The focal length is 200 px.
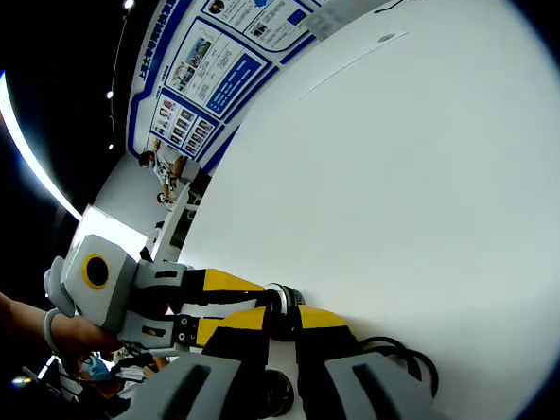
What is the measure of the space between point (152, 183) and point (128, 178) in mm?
628

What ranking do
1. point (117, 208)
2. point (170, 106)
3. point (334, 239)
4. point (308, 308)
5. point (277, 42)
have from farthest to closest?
point (117, 208)
point (170, 106)
point (277, 42)
point (334, 239)
point (308, 308)

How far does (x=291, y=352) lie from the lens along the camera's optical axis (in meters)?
0.116

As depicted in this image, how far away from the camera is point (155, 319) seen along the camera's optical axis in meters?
0.119

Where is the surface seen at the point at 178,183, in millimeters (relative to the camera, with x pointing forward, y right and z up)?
(2147, -1205, 322)

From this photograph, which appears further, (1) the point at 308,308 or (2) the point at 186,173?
(2) the point at 186,173

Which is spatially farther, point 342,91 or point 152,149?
point 152,149

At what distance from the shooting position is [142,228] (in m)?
3.446

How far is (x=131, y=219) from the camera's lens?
332.7 cm

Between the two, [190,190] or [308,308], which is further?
[190,190]

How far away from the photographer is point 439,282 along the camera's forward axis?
7.1 centimetres

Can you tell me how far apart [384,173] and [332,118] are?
136mm

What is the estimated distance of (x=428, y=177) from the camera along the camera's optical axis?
101mm

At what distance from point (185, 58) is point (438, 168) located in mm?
2717

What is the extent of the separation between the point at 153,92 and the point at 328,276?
3.301 metres

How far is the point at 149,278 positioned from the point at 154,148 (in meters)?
4.114

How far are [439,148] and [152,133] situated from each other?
395.0cm

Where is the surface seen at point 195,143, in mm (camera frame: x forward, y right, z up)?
(3015, -1417, 1119)

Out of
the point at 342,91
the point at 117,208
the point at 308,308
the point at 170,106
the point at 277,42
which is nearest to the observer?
the point at 308,308

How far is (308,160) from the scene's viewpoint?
0.229m

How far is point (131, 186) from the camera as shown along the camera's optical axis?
11.132ft

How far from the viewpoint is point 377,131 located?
0.158 meters

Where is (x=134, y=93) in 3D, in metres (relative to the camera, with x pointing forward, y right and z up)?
(2.136, -2.301, 1.860)
